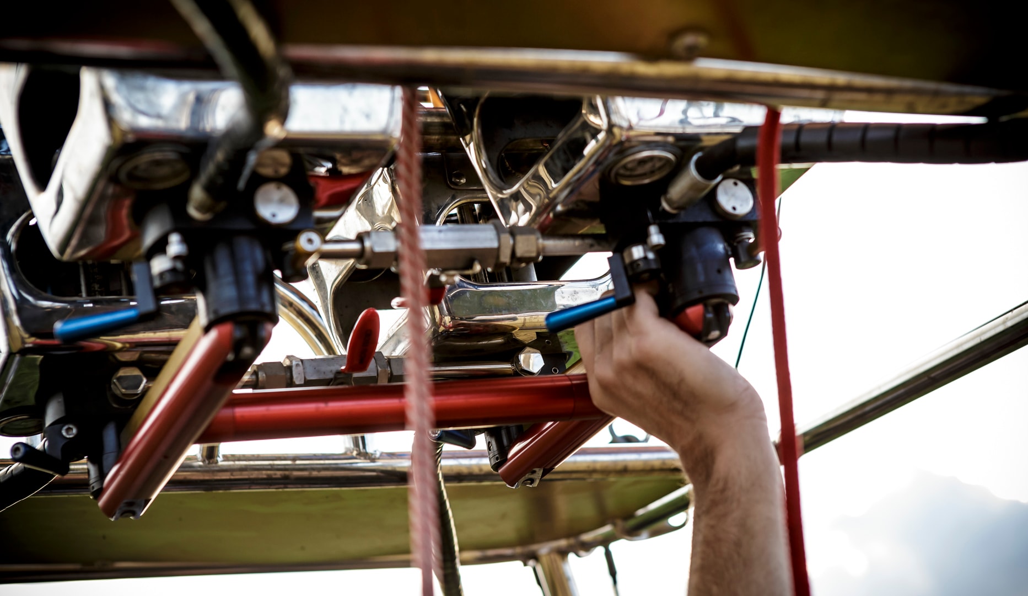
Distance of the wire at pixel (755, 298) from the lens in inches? 50.3 inches.
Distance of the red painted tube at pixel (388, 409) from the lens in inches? 43.7 inches.
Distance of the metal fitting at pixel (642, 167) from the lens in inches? 39.8 inches.
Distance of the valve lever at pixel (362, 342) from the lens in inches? 43.6 inches.
